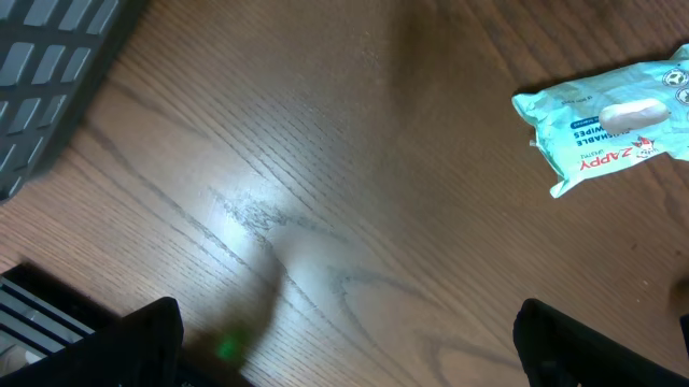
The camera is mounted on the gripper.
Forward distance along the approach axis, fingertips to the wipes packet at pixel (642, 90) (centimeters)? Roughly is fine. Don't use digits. eighteen centimetres
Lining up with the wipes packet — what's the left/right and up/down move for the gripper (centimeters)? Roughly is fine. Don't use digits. right: twenty centimetres, then up: three centimetres
